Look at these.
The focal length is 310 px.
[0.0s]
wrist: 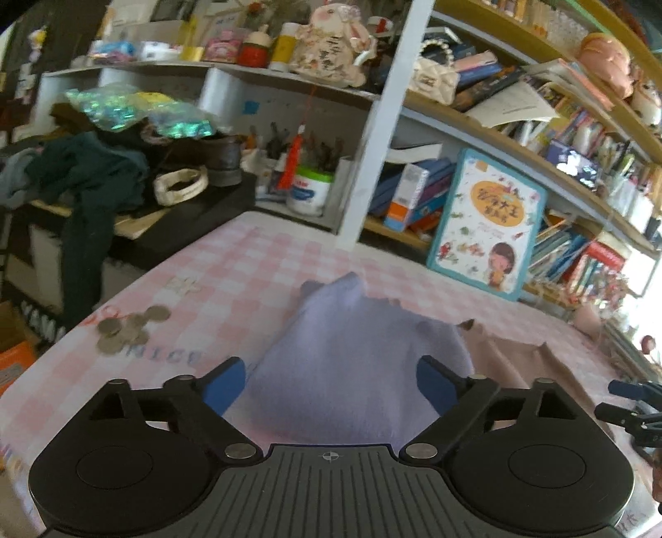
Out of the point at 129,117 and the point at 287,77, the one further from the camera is the point at 287,77.
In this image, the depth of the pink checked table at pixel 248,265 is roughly 0.399 m.
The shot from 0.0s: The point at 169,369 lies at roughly 0.207 m from the camera.
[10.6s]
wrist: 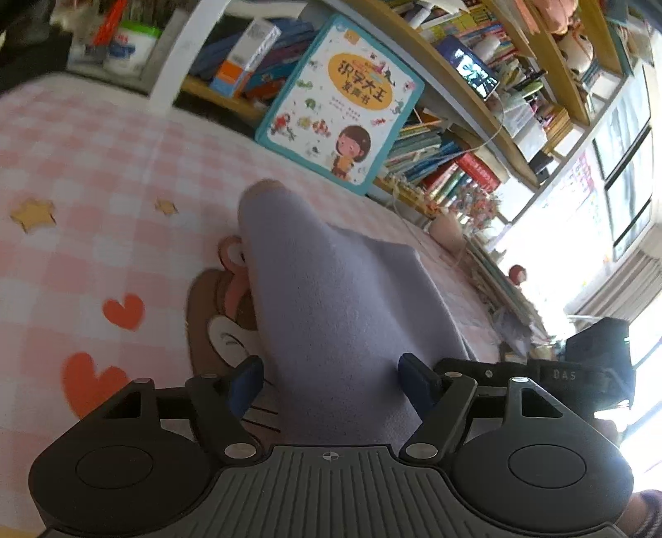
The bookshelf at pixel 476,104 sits 0.530 m from the camera.
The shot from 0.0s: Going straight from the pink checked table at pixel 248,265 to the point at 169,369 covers 0.213 m.
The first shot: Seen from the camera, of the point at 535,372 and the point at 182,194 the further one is the point at 182,194.
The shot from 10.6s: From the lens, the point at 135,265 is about 0.164 m away.
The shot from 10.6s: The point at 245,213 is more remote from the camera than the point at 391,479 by 0.142 m.
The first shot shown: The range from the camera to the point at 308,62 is 0.492 m.
